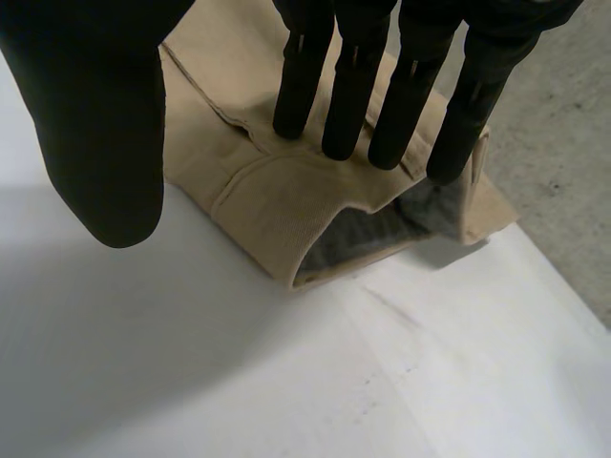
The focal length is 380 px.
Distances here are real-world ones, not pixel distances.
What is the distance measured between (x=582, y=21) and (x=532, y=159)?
200mm

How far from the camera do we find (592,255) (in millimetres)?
549

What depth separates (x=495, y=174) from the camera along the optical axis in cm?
62.1

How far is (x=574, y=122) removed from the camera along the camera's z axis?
55.0 cm

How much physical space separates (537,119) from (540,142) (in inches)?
1.42

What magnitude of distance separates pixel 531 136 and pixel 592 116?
0.078 meters

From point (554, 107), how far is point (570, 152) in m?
0.072

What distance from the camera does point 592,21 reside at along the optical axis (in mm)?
528

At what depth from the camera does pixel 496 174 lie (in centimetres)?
61.9

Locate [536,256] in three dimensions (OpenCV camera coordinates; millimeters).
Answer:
(331, 43, 528)

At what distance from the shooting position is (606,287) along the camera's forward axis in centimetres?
54.2

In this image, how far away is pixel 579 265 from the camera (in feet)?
1.836

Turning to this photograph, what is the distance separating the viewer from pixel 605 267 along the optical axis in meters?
0.541

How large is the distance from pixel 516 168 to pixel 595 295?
221 mm

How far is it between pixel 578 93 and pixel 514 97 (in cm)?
8.3

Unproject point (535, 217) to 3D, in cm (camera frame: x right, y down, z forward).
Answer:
(36.9, -1.4, 59.0)

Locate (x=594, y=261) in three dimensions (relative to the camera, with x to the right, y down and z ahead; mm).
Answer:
(430, 53, 548)

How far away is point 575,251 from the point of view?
56.2 centimetres
